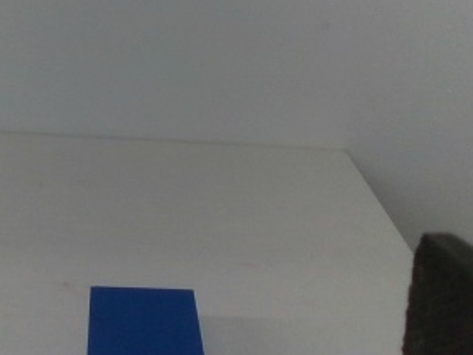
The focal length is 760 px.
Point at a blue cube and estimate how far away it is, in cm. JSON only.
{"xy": [146, 333], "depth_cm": 33.9}
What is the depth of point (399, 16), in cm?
65.1
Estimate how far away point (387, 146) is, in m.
0.691
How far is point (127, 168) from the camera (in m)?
0.621
